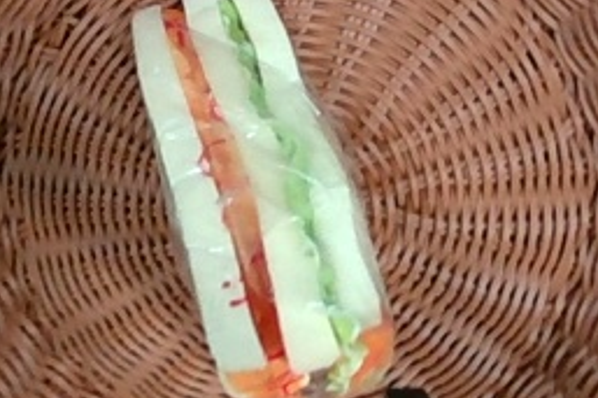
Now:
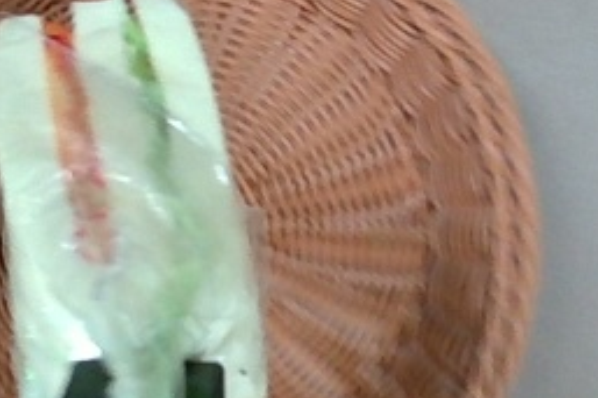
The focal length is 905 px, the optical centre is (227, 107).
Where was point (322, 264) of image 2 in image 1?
[468, 219]
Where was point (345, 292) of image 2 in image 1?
[500, 247]
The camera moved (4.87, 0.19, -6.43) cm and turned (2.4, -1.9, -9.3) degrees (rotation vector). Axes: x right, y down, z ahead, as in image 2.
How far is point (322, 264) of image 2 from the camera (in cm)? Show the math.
Same point in image 1: (468, 219)
Lens distortion: small
Corrected for the turn = (468, 219) rotated by (-2.4, 1.9, 9.3) degrees = (477, 299)
Shift in x = 477 - 322 = 155 px
Pixels from centre = 477 - 227 = 250 px
Depth = (focal length * move right - pixels from centre * move ahead) / shift = (905 * 4.87 - 250 * (-6.43)) / 155 = (4407.35 - (-1607.5)) / 155 = 6014.85 / 155 = 38.8 cm
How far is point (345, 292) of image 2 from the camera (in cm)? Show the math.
Same point in image 1: (500, 247)
Lens distortion: small
Corrected for the turn = (500, 247) rotated by (-2.4, 1.9, 9.3) degrees = (505, 333)
Shift in x = 505 - 345 = 160 px
Pixels from centre = 505 - 227 = 278 px
Depth = (focal length * move right - pixels from centre * move ahead) / shift = (905 * 4.87 - 278 * (-6.43)) / 160 = (4407.35 - (-1787.54)) / 160 = 6194.89 / 160 = 38.7 cm
